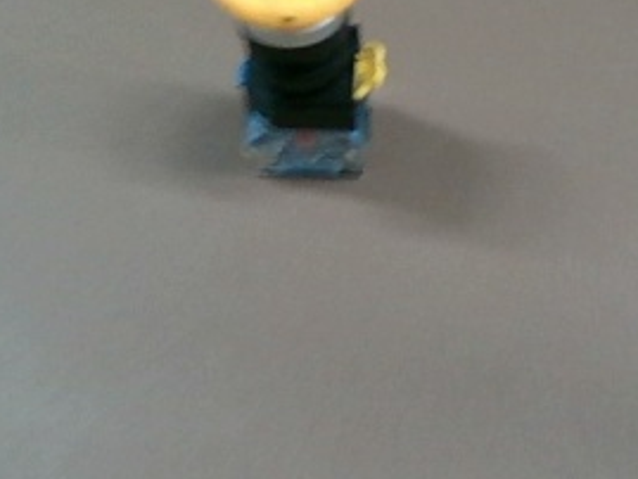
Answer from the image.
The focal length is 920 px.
Is the spot at 283,32 further away from the camera than the spot at 209,307? Answer yes or no. No
how far is the spot at 207,86 from the spot at 601,162 in real life
Measure in inches. 5.0 inches
how far apart the spot at 617,397 and the spot at 60,119
Measure in inches. 7.6 inches
As seen in the photo, which lies farther from the camera: the spot at 558,316 or the spot at 60,119? The spot at 60,119
Which has the larger distance to the camera, the spot at 207,86 or the spot at 617,397? The spot at 207,86
Estimate the distance between the camera and the spot at 601,162. Measure in inches. 11.0 inches
